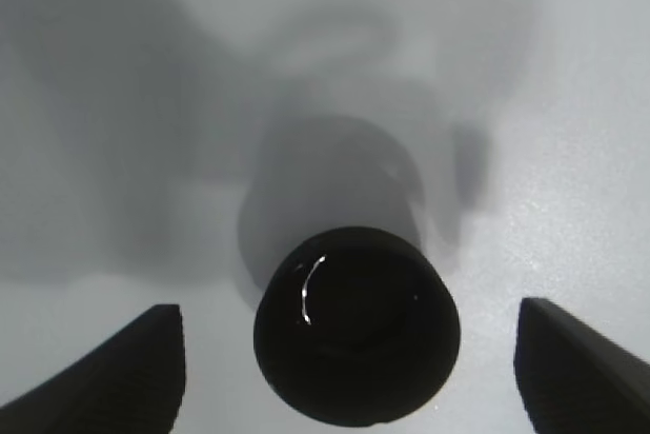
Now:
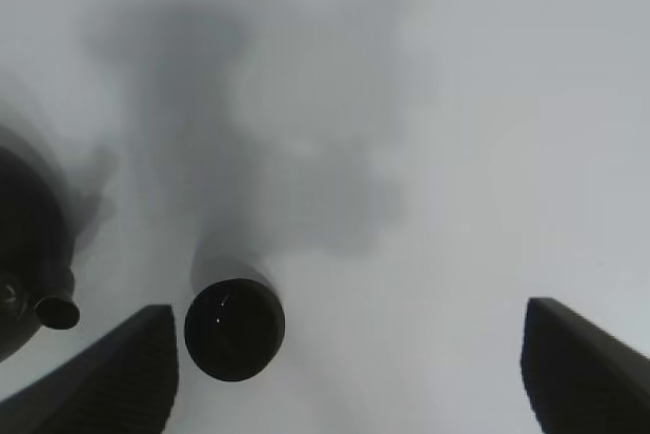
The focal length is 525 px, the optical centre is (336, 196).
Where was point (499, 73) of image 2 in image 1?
out of view
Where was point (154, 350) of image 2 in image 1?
on the gripper
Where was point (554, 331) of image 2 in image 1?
on the gripper
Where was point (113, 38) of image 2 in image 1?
out of view
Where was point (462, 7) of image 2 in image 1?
out of view
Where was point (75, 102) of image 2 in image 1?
out of view
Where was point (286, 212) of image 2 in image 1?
[106, 52]
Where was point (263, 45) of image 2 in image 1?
out of view
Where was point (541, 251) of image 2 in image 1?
[559, 178]
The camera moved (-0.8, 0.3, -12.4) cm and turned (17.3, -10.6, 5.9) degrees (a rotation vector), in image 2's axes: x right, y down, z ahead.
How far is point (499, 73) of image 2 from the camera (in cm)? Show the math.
Same point in image 1: out of view, so can't triangulate
Depth by eye ≈ 25.7 cm
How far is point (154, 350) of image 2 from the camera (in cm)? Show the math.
Same point in image 1: it moves with the camera, so can't triangulate
Depth by eye ≈ 10.6 cm
